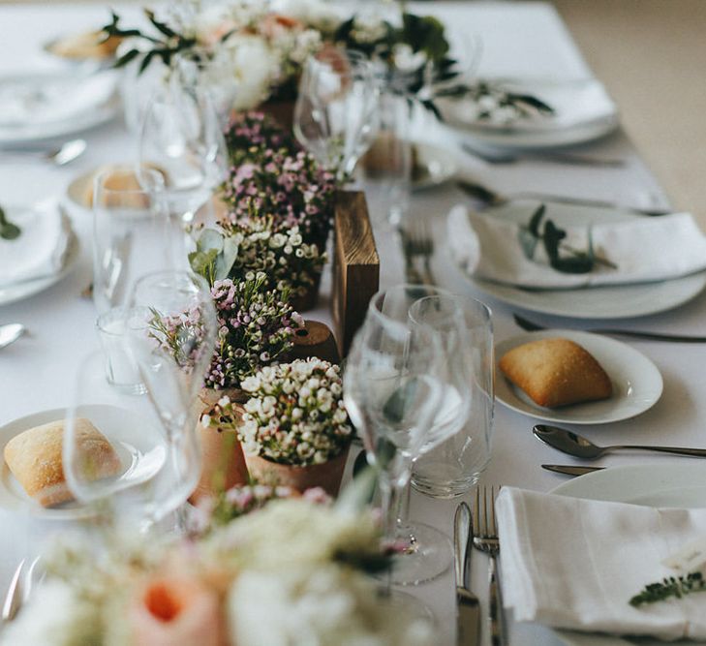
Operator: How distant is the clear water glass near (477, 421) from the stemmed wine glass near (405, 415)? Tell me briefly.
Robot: It comes to 146 millimetres.
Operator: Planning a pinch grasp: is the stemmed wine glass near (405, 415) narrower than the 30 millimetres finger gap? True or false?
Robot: False
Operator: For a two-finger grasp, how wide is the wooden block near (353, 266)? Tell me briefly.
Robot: 38 millimetres, roughly.
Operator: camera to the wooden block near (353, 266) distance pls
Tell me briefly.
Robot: Roughly 1129 millimetres.
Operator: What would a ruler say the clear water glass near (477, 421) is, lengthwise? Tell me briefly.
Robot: Roughly 152 millimetres.
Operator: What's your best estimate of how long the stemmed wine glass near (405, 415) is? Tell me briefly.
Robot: It's about 197 millimetres long.
